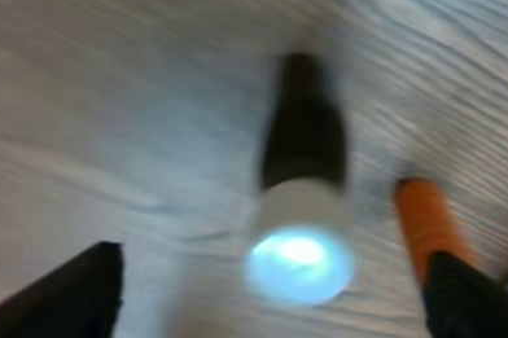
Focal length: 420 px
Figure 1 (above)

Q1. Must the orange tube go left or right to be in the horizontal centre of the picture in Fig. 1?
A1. left

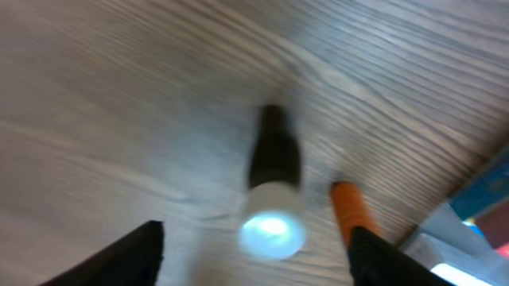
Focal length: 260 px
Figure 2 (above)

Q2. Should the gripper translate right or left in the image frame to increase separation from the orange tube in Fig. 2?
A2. left

